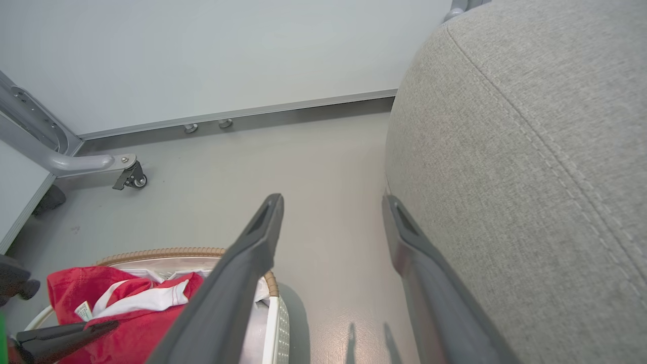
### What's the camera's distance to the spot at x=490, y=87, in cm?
Looks like 17.2 cm.

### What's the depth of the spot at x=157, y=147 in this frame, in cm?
Roughly 70.0 cm from the viewpoint.

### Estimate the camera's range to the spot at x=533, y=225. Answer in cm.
It's 12.8 cm away.

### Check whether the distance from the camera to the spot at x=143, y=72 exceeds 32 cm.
yes

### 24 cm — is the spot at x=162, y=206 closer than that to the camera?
no

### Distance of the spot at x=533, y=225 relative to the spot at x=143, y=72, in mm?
That's roughly 698 mm.

